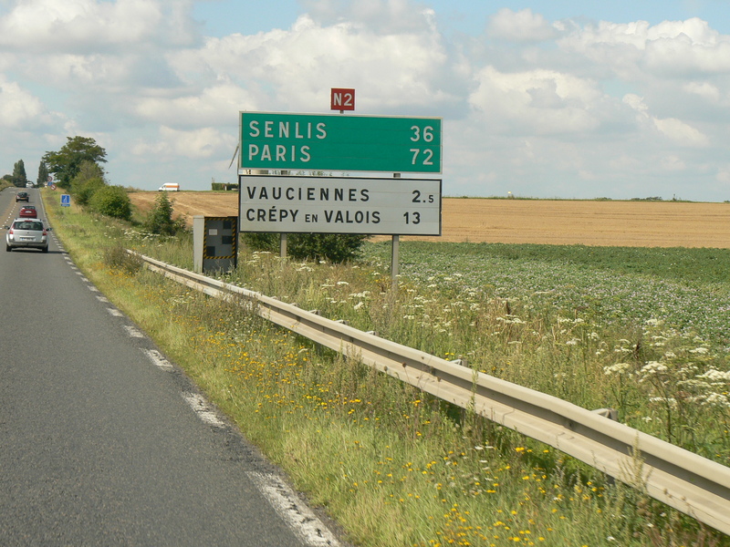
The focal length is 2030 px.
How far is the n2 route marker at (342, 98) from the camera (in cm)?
3340.0
